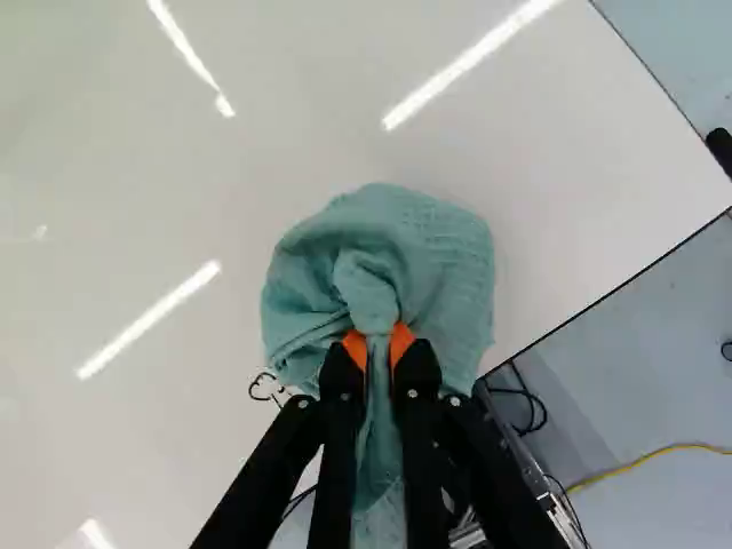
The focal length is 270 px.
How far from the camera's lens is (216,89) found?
0.707 feet

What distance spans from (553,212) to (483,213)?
4.8cm

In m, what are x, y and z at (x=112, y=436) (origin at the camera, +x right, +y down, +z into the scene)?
(-0.248, 0.143, 0.249)

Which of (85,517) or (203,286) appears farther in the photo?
(85,517)

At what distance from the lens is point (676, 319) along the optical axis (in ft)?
2.808

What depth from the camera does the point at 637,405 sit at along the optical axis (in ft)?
2.922

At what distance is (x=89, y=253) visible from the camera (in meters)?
0.240

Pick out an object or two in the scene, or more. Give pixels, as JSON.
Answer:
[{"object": "towel", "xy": [440, 257]}]

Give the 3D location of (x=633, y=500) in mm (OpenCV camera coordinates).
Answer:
(904, 760, 916)

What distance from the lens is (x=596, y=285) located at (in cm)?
19.0

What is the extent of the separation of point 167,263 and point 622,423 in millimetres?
1310

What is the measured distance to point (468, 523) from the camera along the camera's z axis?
0.456 metres

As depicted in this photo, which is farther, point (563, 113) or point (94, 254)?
point (94, 254)

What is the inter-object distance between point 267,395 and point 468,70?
0.292 meters

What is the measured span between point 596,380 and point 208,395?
1.131 meters

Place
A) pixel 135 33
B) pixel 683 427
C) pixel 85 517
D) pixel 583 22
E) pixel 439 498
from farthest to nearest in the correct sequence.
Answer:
1. pixel 683 427
2. pixel 85 517
3. pixel 135 33
4. pixel 583 22
5. pixel 439 498

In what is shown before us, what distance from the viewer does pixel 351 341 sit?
0.431 ft

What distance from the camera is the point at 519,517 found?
80 mm
